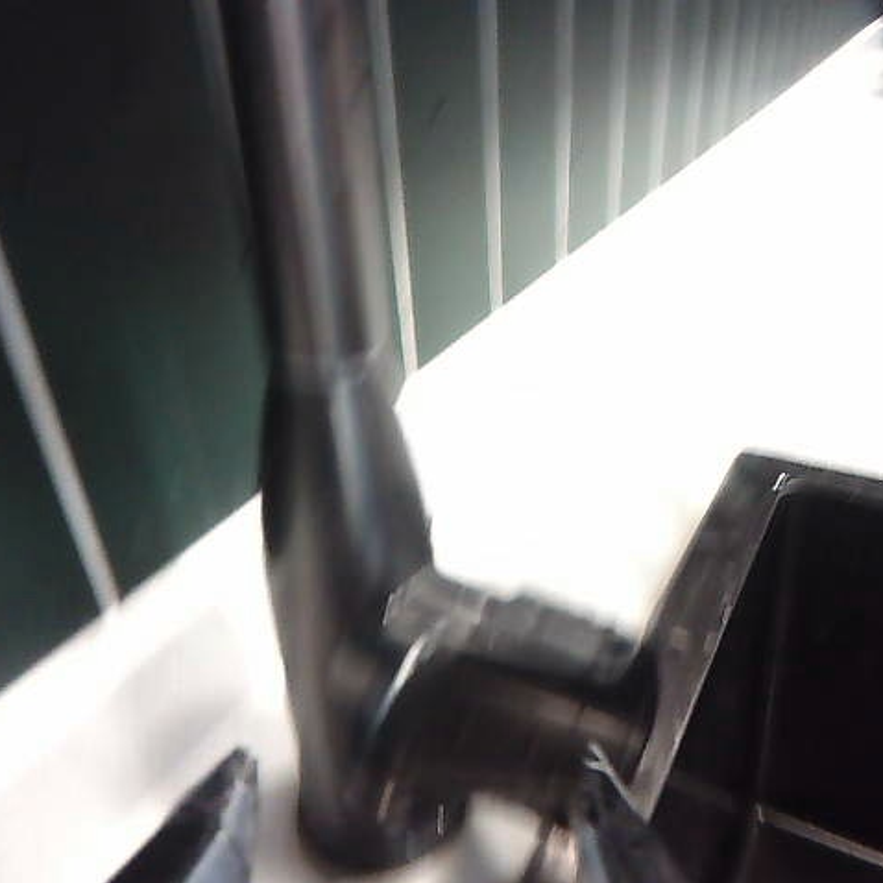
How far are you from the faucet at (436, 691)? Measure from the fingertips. 8.3 centimetres
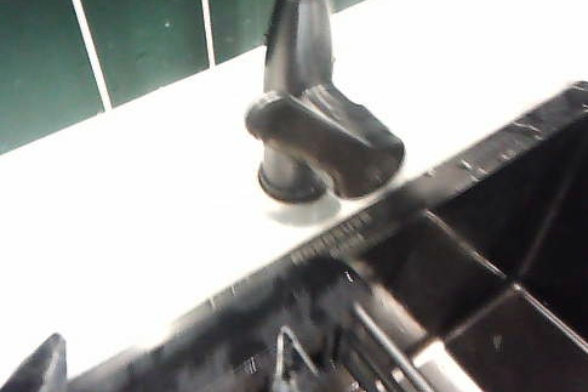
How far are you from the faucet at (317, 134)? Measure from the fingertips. 15.2 centimetres
